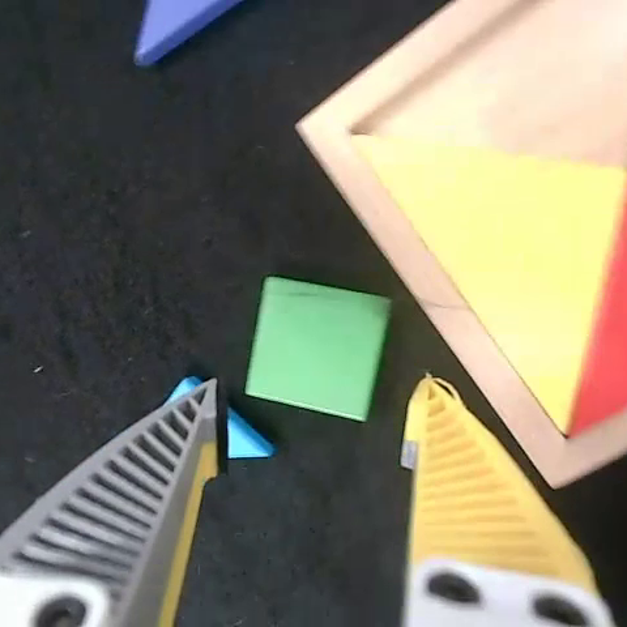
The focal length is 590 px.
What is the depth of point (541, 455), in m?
0.16
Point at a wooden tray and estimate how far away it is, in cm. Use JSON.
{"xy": [446, 298], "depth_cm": 16.0}
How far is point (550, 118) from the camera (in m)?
0.15
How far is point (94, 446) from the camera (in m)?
0.19
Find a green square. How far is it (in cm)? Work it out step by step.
Pixel: (318, 345)
Edge pixels: (253, 335), (379, 360)
Size in the image = √((379 − 253)² + (360 − 335)²) = 128 px
Real size ≈ 3.6 cm
Distance = focal length × real size ÷ size in the image = 590 × 3.6 ÷ 128 = 16.6 cm
